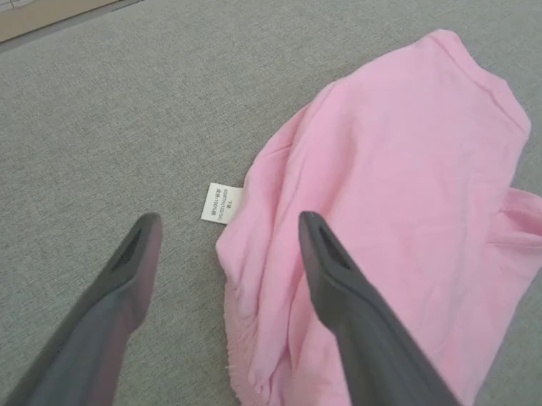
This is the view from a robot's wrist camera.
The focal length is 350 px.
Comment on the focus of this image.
The fabric and the surface are reasonably clear, while the gripper fingers close to the camera look blurry.

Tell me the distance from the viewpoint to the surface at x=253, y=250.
0.211 meters.

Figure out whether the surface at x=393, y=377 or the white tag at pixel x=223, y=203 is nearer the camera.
The surface at x=393, y=377.

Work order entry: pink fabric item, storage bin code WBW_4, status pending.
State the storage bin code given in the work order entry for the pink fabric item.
The storage bin code is WBW_4.

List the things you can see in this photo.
A pink piece of fabric with a white tag, a grey textured surface, and two dark gripper fingers are in view.

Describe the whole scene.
A soft pink cloth item lies loosely folded on a grey textured surface, with a small white printed tag sticking out from its left side. Two dark gripper fingers reach in from the bottom of the view, and one of them overlaps the cloth.

